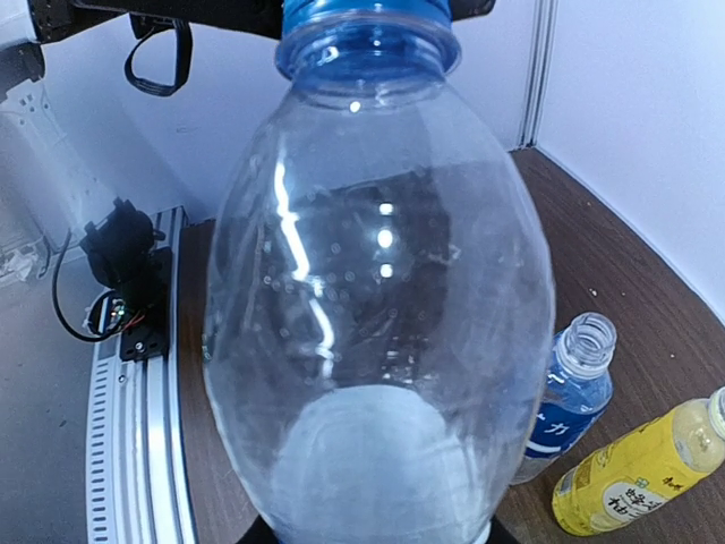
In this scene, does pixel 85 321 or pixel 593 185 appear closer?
pixel 85 321

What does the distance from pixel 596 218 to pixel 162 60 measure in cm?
71.9

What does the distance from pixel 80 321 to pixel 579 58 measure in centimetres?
93.1

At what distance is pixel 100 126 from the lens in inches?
18.46

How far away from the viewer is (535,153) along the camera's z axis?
710 millimetres

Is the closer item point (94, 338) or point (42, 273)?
point (94, 338)

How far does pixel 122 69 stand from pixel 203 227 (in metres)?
0.285

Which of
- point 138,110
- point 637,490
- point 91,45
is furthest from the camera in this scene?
point 138,110

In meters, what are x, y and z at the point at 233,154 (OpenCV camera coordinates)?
(-0.222, -0.190, 0.592)

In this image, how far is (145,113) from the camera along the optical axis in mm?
489

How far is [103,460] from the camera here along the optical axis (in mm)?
313

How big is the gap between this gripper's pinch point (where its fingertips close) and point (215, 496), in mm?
300

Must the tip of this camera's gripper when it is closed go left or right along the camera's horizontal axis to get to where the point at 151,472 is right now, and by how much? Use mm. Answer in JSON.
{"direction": "left", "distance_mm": 221}

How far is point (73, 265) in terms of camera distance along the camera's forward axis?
0.533 metres

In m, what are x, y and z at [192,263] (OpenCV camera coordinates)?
(-0.258, -0.009, 0.525)

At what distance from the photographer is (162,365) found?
0.402 m

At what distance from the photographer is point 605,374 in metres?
0.182

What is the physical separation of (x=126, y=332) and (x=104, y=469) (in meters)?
0.183

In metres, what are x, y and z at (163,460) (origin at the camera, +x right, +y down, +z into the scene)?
(-0.208, 0.194, 0.320)

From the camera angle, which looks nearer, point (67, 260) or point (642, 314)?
point (642, 314)

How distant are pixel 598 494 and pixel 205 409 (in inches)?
14.68

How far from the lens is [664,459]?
0.514 ft

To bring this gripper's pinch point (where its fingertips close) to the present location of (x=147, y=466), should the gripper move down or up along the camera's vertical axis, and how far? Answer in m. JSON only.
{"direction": "down", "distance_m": 0.147}

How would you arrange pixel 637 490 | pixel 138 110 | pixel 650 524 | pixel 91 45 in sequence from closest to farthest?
pixel 637 490 → pixel 650 524 → pixel 91 45 → pixel 138 110

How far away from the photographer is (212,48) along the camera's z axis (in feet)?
1.525

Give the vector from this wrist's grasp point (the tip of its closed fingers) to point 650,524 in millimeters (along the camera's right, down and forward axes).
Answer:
(271, 191, 151)

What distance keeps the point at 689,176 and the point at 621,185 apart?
0.478ft
